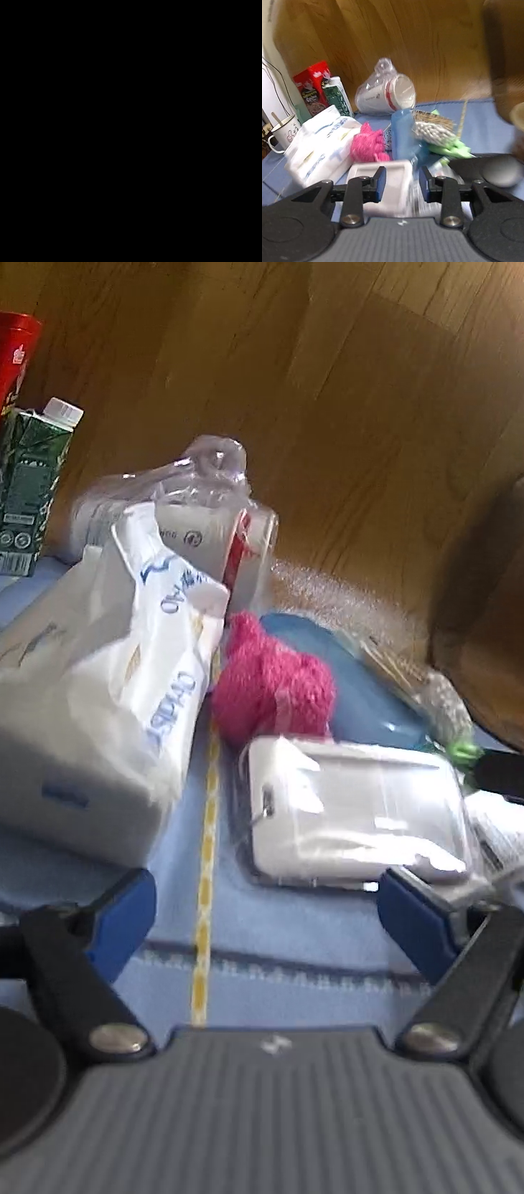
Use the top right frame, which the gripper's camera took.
<question>Which is the more faraway one, pixel (x=323, y=101) or the white plastic-wrapped pack at (x=325, y=147)? Use a full sentence.</question>
<answer>From the camera's viewpoint, the farther of pixel (x=323, y=101) and the white plastic-wrapped pack at (x=325, y=147) is pixel (x=323, y=101).</answer>
<question>Could you tell me how far apart the blue case at (x=401, y=134) and pixel (x=323, y=101) really are? Use a full sentence.</question>
<answer>distance from the blue case at (x=401, y=134) to pixel (x=323, y=101) is roughly 303 millimetres</answer>
<question>So how far away from us is the blue case at (x=401, y=134) in this picture? Use a full sentence.</question>
<answer>The camera sees the blue case at (x=401, y=134) at a depth of 259 millimetres.</answer>
